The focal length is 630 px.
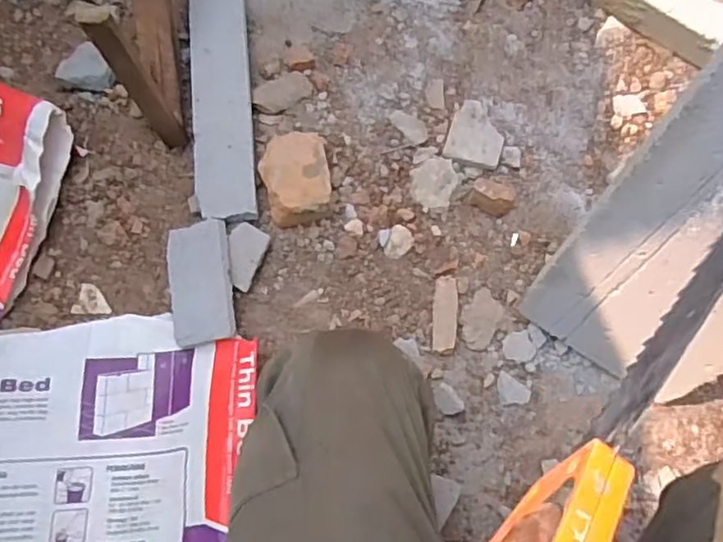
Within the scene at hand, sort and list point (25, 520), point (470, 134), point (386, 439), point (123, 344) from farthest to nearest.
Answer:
point (470, 134) → point (123, 344) → point (25, 520) → point (386, 439)

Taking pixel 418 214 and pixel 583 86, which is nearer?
pixel 418 214

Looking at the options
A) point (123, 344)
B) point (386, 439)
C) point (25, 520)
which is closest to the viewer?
point (386, 439)

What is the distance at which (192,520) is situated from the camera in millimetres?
652

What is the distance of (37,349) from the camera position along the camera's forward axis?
0.725 m

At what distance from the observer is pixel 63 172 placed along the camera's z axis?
79.3cm

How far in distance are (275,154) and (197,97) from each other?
5.59 inches

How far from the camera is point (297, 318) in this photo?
0.774m

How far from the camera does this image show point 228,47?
0.836 meters

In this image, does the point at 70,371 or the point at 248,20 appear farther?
the point at 248,20

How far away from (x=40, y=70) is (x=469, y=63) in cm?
59.3

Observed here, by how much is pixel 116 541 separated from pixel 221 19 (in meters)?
0.654

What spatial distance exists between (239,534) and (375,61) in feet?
2.134

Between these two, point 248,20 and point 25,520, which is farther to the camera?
point 248,20

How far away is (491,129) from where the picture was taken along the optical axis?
0.840 meters

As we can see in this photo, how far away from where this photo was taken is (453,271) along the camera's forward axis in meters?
0.794

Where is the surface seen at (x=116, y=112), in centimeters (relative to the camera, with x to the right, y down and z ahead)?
(-32.6, -21.1, 83.3)

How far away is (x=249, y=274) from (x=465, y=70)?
0.413m

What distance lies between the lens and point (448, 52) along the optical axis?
0.883 m

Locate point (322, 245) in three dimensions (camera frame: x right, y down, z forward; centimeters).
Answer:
(-4.9, -3.2, 79.2)

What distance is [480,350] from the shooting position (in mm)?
773

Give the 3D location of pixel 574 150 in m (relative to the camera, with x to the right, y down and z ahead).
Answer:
(0.286, -0.163, 0.855)

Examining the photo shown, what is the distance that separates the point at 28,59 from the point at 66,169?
0.633 feet
